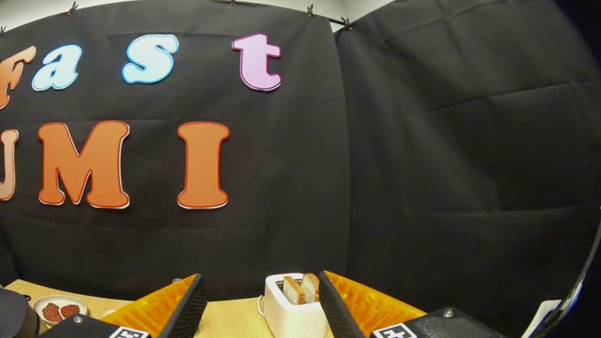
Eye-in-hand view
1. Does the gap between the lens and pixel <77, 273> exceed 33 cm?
Yes.
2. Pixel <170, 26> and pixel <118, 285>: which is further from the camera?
pixel <170, 26>
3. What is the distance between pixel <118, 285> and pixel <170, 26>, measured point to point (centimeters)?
Somewhere around 110.2 cm.
